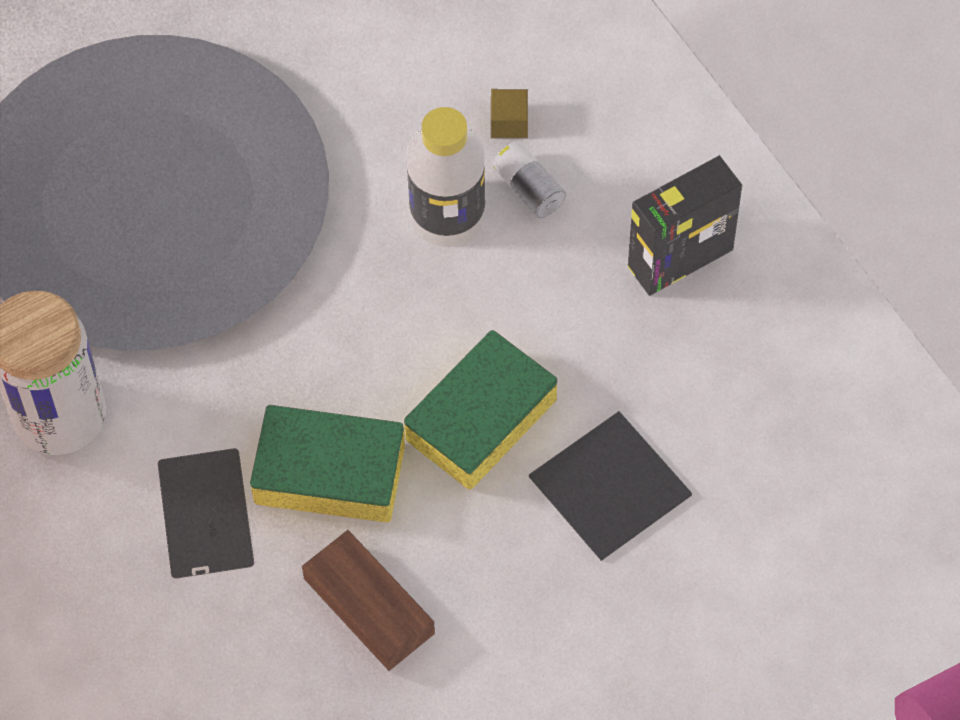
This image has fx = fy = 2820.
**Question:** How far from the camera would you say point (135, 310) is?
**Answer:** About 1.89 metres from the camera.

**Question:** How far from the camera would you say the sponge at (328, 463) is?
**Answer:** About 1.81 metres from the camera.

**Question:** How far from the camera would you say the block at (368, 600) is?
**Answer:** About 1.78 metres from the camera.

